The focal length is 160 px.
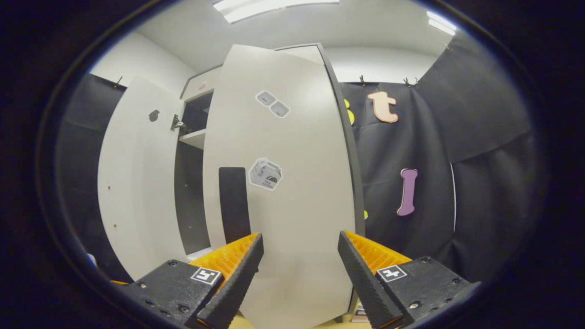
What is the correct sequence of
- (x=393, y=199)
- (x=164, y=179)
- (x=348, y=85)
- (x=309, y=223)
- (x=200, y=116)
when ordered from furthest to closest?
(x=348, y=85) > (x=393, y=199) > (x=200, y=116) > (x=164, y=179) > (x=309, y=223)

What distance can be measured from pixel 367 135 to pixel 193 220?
3.079ft

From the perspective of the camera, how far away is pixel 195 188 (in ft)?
1.648

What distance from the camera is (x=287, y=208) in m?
0.267

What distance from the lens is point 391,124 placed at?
0.806m

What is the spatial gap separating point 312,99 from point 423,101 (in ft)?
3.425

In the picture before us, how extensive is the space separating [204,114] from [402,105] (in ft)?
3.743

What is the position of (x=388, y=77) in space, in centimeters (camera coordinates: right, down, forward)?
(76.3, -81.0, 94.4)

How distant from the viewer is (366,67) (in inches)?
40.23

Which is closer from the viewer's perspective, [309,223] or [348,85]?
[309,223]

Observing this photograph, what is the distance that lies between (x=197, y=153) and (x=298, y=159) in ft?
1.456

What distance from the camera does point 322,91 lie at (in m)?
0.332

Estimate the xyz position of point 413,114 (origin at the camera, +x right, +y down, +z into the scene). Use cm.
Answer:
(79.2, -38.4, 79.2)

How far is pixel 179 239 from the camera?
35.4 centimetres

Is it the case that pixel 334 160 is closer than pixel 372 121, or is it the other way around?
pixel 334 160

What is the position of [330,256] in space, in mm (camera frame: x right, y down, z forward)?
(73, 200, 255)

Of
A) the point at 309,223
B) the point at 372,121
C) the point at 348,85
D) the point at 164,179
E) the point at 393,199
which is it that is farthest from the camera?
the point at 348,85

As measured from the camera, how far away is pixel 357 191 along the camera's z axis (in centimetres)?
28.1

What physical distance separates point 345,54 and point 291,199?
5.235 ft

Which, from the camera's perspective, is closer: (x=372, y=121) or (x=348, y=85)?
(x=372, y=121)

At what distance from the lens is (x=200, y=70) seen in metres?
1.539

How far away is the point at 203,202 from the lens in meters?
0.535

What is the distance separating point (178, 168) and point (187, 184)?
74 mm
